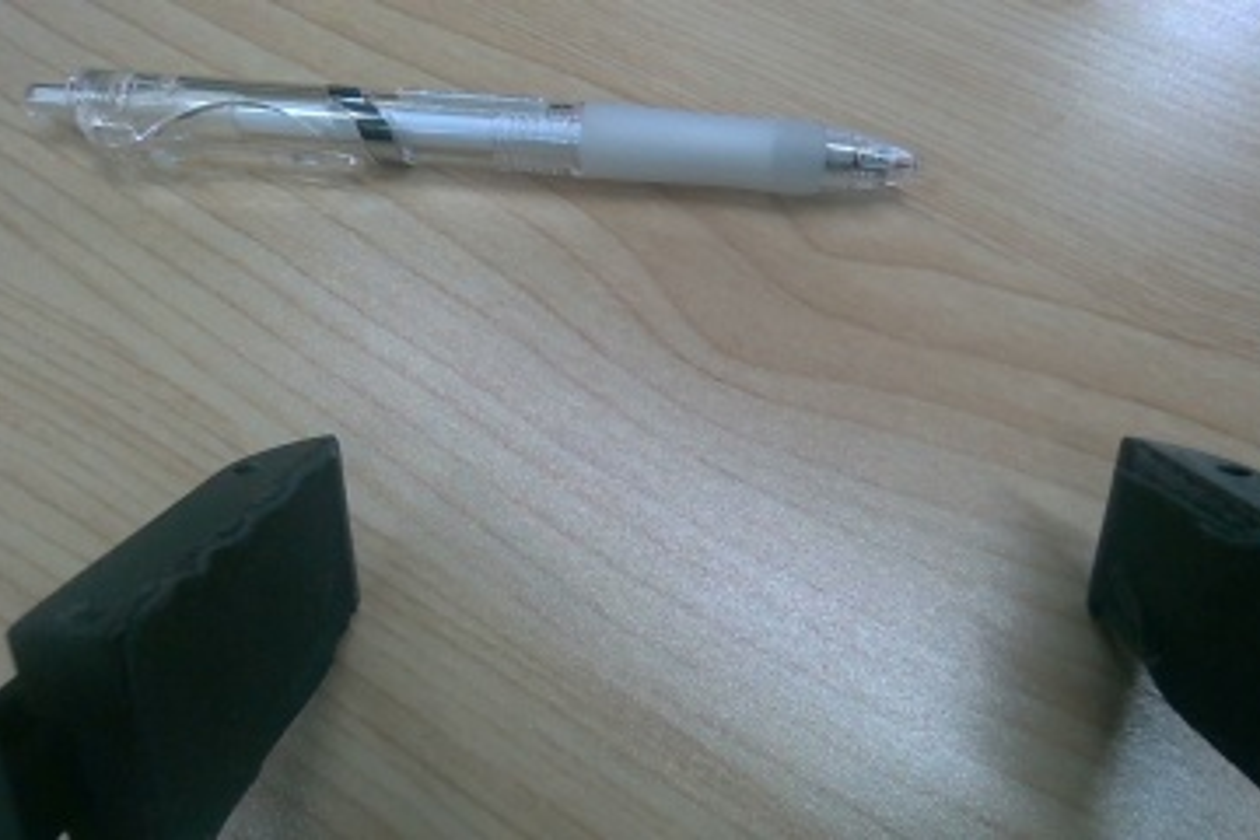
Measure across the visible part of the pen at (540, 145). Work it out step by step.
Physical span ~ 15.0 cm
Edge pixels: (32, 113), (915, 169)
Span in pixels = sqrt((915 - 32)**2 + (169 - 113)**2) = 885 px
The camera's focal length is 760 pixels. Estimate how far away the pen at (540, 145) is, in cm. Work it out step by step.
Depth = focal length * physical span / span in pixels = 760 * 15.0 / 885 = 12.9 cm
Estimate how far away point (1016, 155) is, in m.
0.132
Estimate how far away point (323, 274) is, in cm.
12.0
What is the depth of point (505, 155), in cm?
12.3
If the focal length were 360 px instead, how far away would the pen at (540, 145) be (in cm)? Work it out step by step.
Depth = focal length * physical span / span in pixels = 360 * 15.0 / 885 = 6.1 cm
